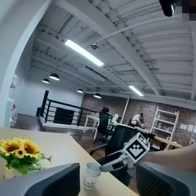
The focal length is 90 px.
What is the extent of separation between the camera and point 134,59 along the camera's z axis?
2128 millimetres

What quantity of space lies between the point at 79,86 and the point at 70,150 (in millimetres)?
4563

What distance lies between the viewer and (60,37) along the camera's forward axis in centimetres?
243.5

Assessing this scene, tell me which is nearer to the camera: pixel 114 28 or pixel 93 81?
pixel 114 28

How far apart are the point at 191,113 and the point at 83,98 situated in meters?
4.766

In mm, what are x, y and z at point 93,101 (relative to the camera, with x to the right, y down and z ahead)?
(-217, 150, 4659)

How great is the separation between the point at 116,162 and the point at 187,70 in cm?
291.7

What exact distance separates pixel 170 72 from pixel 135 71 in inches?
40.98

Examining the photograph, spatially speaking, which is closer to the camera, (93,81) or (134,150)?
(134,150)

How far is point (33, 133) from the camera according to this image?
2.094 feet

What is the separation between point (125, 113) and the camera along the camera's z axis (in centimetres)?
410.7

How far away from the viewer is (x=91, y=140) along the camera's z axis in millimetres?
2744

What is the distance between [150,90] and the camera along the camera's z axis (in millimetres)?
3718

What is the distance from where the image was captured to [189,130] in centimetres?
236.2

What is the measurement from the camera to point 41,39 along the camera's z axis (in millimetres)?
2328

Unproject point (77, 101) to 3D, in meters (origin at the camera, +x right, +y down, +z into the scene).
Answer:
(-1.079, 0.157, 5.066)

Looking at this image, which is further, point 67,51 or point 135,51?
point 67,51
